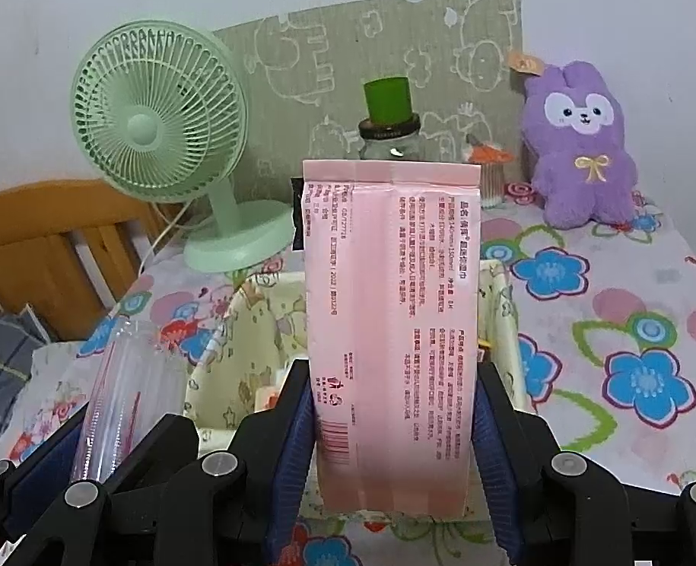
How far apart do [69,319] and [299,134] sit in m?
0.712

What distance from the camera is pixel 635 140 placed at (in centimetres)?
57.7

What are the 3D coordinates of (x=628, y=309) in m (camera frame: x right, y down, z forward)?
(0.260, 0.028, 0.382)

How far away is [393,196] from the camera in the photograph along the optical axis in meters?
0.097

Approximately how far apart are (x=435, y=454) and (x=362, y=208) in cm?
6.1

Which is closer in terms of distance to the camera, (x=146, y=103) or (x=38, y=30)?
(x=146, y=103)

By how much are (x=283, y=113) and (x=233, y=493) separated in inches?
25.45

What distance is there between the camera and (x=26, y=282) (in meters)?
0.908

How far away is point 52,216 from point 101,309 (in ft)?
0.782

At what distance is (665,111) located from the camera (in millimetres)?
539

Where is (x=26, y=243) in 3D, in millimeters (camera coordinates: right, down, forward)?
(-702, -72, 841)

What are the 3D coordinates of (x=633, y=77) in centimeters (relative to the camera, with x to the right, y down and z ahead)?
(39.9, -28.8, 52.6)

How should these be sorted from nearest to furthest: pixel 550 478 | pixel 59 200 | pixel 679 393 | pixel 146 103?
pixel 550 478 < pixel 679 393 < pixel 146 103 < pixel 59 200

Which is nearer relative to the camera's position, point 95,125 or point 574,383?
point 574,383

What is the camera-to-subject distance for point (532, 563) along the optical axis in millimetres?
64

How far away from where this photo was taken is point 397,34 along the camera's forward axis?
56.2 cm

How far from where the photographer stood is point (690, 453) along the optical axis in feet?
0.814

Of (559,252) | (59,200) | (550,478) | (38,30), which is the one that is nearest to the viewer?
(550,478)

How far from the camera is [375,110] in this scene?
0.502 m

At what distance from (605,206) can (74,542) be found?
57.0 centimetres

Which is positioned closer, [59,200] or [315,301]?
[315,301]

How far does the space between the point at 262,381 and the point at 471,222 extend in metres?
0.287

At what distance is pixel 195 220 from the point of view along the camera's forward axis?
74.6 cm
